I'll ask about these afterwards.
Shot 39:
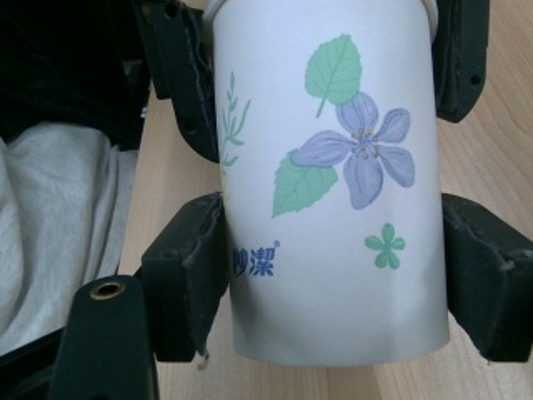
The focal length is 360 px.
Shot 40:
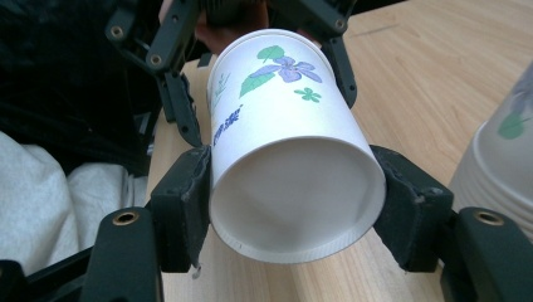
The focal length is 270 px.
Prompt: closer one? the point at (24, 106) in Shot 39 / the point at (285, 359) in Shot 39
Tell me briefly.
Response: The point at (285, 359) in Shot 39, it seems.

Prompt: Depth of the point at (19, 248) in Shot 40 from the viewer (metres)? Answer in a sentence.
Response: I'd estimate 0.212 m.

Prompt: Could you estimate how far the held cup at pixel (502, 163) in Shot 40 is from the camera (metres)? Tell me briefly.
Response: 0.122 m, roughly.

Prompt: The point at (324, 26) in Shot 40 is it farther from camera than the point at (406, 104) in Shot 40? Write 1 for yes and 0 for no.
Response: 0

